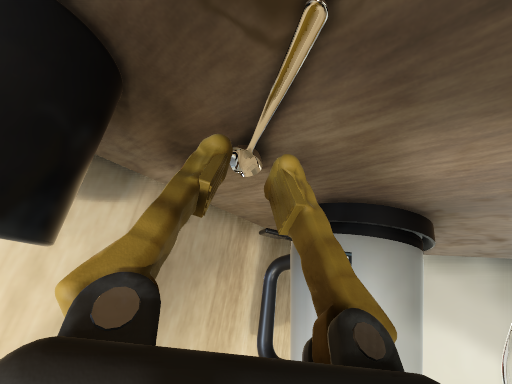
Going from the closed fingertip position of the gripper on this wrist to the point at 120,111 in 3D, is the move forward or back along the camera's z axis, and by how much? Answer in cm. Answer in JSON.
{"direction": "forward", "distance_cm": 2.8}

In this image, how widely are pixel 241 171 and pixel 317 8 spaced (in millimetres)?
135

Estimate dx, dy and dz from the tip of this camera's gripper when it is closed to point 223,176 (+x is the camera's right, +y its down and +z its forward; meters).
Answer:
(-0.014, 0.006, -0.006)

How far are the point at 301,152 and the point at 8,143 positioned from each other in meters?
0.15

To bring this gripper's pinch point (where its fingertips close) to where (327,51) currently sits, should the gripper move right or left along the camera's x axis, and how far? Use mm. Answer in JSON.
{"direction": "right", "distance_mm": 34}

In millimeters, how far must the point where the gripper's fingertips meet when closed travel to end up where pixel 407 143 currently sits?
100

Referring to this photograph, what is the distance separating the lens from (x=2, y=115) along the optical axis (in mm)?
78

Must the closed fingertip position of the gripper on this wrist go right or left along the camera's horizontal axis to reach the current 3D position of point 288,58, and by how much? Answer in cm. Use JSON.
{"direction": "right", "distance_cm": 1.8}

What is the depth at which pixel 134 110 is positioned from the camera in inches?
6.28

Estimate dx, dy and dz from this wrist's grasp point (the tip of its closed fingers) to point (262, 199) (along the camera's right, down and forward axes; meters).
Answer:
(0.012, 0.024, 0.149)

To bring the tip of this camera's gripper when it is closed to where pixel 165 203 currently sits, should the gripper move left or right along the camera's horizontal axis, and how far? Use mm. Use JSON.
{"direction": "left", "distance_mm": 28}

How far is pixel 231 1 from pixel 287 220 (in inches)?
3.58

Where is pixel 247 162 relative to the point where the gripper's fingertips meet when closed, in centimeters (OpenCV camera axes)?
(-0.3, -1.0, 5.9)

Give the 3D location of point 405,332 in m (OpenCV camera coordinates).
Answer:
(0.139, 0.131, 0.215)

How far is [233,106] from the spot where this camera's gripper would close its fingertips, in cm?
3.8

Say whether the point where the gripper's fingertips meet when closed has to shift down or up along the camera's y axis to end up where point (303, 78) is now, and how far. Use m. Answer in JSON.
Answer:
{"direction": "up", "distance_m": 0.041}

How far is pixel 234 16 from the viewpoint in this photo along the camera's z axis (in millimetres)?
91

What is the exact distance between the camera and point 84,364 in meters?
0.03

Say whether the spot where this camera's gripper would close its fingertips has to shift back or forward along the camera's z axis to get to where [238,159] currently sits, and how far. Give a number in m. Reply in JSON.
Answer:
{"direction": "forward", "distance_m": 0.059}

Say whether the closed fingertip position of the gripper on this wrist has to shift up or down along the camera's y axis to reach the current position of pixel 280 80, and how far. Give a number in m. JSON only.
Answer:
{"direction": "up", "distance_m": 0.038}
